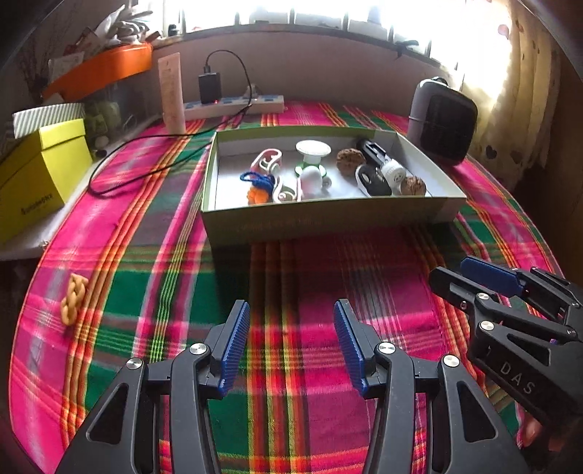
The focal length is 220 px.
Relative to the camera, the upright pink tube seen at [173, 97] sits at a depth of 0.257 m.
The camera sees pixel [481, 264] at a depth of 0.123 m.
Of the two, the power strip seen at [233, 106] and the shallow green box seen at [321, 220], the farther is the power strip.
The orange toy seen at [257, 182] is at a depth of 0.180 m.
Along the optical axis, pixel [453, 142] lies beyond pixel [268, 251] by 0.098 m.
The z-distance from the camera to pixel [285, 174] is 0.224 m.
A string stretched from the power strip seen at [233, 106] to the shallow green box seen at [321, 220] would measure 0.352 m.
